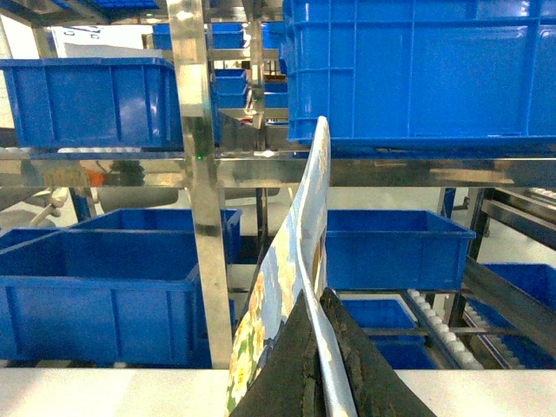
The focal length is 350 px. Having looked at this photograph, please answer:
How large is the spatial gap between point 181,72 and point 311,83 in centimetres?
15.1

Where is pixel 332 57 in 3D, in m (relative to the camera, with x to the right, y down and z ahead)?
(0.056, -0.179, 0.396)

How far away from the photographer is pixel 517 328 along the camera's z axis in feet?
2.680

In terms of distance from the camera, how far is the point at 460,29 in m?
0.385

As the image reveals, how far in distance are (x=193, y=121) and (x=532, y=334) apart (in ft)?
2.753

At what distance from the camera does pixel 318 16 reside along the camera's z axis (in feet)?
1.275

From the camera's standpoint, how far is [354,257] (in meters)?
0.971

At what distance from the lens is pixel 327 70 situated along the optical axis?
399mm

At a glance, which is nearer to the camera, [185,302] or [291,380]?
[291,380]

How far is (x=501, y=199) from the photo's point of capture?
109.5 centimetres

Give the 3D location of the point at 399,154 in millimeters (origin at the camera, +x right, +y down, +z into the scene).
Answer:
(145, -76, 437)

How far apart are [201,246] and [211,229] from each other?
30mm

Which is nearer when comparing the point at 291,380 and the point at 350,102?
the point at 291,380

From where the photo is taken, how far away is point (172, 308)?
61.9 centimetres

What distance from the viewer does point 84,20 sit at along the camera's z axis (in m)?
1.037

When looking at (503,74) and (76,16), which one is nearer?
(503,74)

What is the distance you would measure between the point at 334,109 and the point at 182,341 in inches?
19.22
